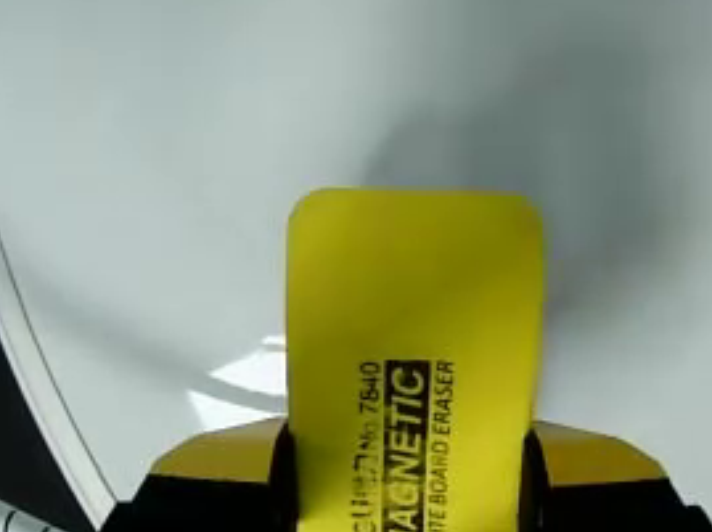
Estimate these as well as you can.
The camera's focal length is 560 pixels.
What's the range from the camera to the yellow rectangular eraser at x=414, y=332? In centimetres, please. Just the number. 9.5
How far is the spot at pixel x=361, y=297 from where the picture was taken? In centimetres, please. Just the number. 9.6
Is the spot at pixel x=329, y=350 in excess of 4 cm from the lens? yes
What's the camera depth reading for the spot at pixel x=345, y=408? In centimetres, please. Just the number. 9.7
